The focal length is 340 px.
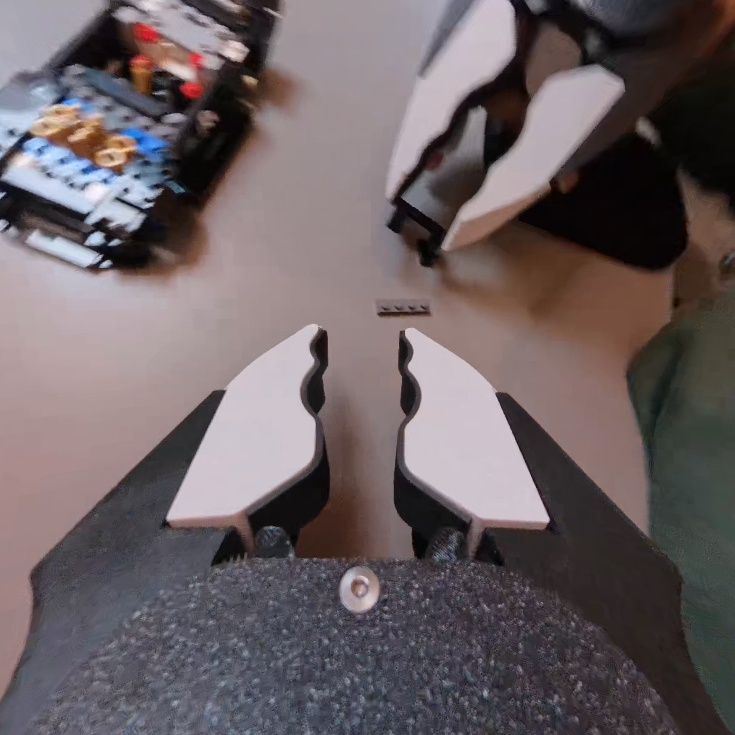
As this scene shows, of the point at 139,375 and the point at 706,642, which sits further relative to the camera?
the point at 706,642

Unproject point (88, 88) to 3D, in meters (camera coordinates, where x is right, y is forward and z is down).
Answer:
(-0.119, 0.140, -0.119)

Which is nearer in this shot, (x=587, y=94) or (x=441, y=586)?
(x=441, y=586)

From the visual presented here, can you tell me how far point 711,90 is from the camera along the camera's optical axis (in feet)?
0.727

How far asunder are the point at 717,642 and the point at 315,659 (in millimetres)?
232

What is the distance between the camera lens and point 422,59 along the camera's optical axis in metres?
0.246

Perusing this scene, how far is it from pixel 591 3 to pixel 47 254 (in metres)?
0.242

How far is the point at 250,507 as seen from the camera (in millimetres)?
64

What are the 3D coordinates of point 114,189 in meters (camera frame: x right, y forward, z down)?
(-0.103, 0.134, -0.072)

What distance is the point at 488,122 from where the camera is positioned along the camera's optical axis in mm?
244

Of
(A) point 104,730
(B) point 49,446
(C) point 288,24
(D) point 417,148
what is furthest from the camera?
(C) point 288,24

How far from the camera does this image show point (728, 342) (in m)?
0.192

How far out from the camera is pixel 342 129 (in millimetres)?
208

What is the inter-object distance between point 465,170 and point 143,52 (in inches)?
7.61

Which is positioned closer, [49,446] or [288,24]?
[49,446]

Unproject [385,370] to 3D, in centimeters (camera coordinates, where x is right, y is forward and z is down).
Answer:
(0.9, 18.1, 0.1)

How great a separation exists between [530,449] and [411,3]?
35.4 cm

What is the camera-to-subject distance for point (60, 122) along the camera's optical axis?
0.409 feet

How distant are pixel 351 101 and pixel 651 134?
30.5cm

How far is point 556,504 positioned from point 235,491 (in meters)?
0.062

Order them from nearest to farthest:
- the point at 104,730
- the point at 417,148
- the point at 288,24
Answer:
the point at 104,730 → the point at 417,148 → the point at 288,24

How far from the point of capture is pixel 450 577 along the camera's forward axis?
0.170 feet

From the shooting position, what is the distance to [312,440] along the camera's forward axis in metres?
0.078
